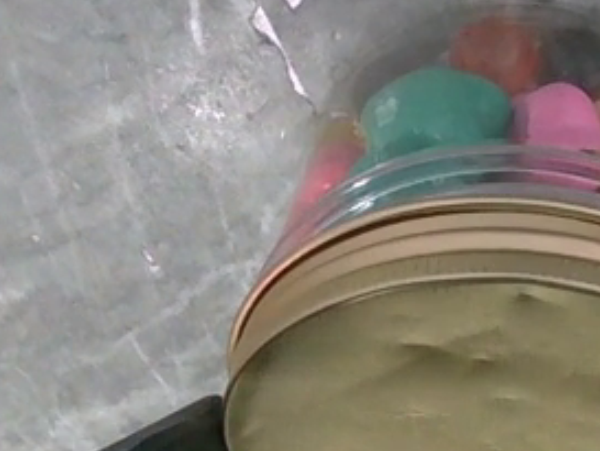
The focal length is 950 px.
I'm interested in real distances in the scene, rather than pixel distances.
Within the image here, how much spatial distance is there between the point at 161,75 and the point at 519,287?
0.315 ft

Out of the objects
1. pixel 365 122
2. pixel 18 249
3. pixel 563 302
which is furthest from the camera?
pixel 18 249

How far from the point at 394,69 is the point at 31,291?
101mm

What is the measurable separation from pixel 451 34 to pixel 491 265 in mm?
67

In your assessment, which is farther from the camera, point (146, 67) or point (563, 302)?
point (146, 67)

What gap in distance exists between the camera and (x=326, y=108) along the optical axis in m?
0.185

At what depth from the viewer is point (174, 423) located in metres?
0.132

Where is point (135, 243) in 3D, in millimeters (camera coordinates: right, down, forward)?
(-33, 4, 215)

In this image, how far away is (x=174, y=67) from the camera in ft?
0.610

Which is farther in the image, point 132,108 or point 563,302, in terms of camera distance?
point 132,108

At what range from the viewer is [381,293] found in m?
0.118

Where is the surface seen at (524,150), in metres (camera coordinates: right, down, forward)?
(0.031, -0.011, 0.132)

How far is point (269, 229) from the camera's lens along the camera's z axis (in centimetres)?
20.6

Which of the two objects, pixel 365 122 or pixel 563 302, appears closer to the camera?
pixel 563 302

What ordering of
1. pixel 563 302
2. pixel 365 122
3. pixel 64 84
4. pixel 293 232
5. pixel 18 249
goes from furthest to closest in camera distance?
pixel 18 249 → pixel 64 84 → pixel 365 122 → pixel 293 232 → pixel 563 302

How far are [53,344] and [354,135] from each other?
0.327 ft

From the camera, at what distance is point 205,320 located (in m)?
0.227

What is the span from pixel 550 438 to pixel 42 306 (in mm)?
139

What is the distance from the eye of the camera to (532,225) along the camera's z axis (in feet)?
0.386

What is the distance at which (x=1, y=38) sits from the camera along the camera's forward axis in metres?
0.190

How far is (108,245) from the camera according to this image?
0.217 metres

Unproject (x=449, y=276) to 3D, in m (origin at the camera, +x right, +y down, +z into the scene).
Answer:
(0.018, 0.006, 0.115)
